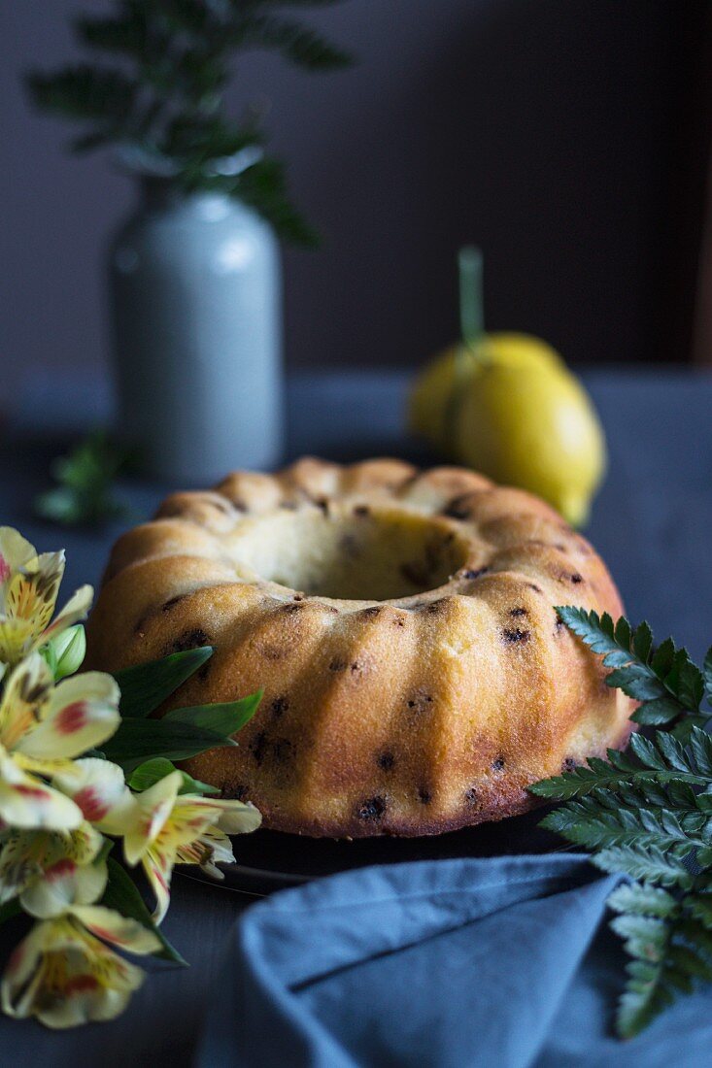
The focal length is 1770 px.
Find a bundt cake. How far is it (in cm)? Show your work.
Position in the image: (370, 642)
Edge pixels: (105, 578), (627, 702)
Size in the image = sqrt((627 - 105)^2 + (702 - 578)^2) = 537 px
Physical size: about 20.5 cm
Distance from the camera = focal length * physical size / size in the image = 1770 * 20.5 / 537 = 67.6 cm
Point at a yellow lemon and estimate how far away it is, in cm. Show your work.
Position in the image: (513, 418)
Edge pixels: (429, 363), (601, 477)
Size in the image = sqrt((601 - 429)^2 + (477 - 363)^2) = 206 px
Physical size: about 10.9 cm
Distance from the camera = focal length * physical size / size in the image = 1770 * 10.9 / 206 = 93.7 cm
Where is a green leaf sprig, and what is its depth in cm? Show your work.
Position in the image: (84, 484)
Edge pixels: (59, 522), (113, 444)
Size in the image = sqrt((113 - 59)^2 + (522 - 444)^2) = 95 px
Physical size: about 5.1 cm
Distance from the camera = focal length * physical size / size in the image = 1770 * 5.1 / 95 = 95.0 cm
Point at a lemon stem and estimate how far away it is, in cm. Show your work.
Position in the image: (468, 339)
Edge pixels: (452, 456), (475, 247)
Size in the image = sqrt((475 - 452)^2 + (456 - 247)^2) = 210 px
Physical size: about 11.8 cm
Distance from the camera = focal length * physical size / size in the image = 1770 * 11.8 / 210 = 99.5 cm
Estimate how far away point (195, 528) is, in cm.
74.6
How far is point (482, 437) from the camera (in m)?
0.939
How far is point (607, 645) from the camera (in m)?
0.672
